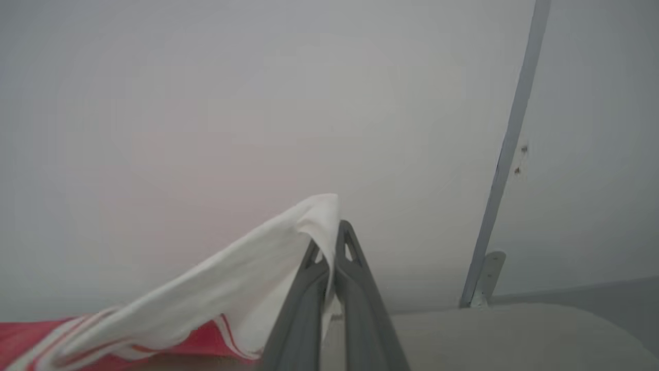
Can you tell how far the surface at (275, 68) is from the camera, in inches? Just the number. 11.2
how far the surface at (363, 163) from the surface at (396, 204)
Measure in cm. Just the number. 8.1
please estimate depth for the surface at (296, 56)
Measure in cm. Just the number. 28.1
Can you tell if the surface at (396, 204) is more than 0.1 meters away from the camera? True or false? true
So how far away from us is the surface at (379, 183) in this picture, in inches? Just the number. 13.8
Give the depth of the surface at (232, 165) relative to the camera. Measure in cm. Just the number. 33.0
